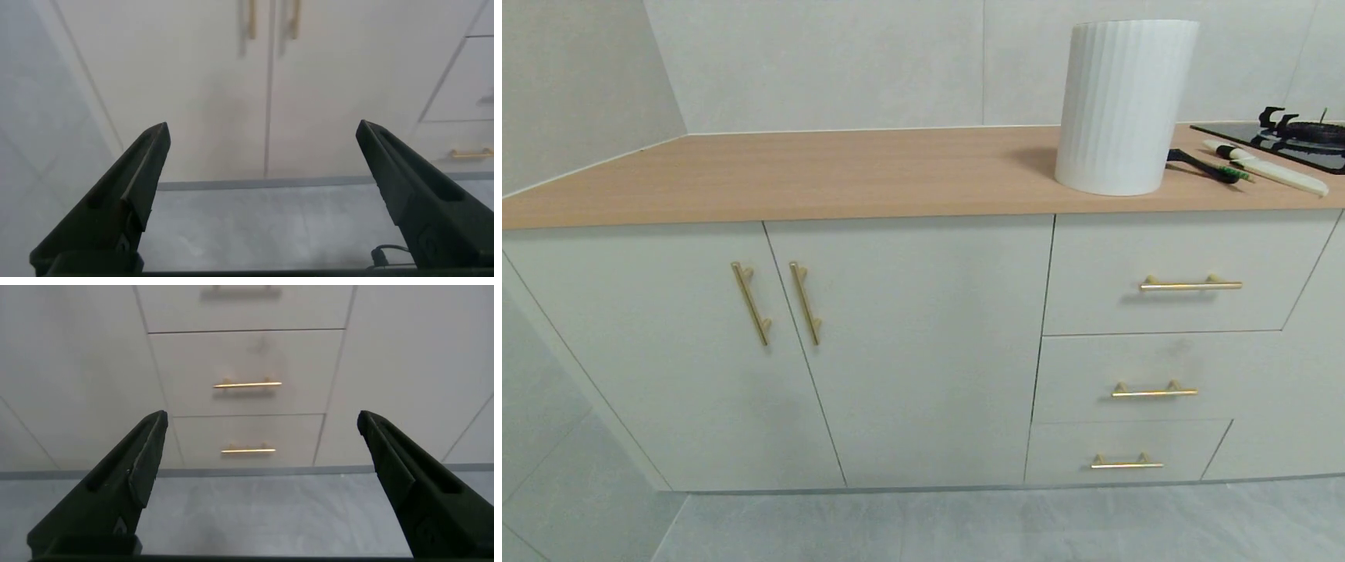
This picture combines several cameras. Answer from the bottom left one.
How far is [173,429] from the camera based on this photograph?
660mm
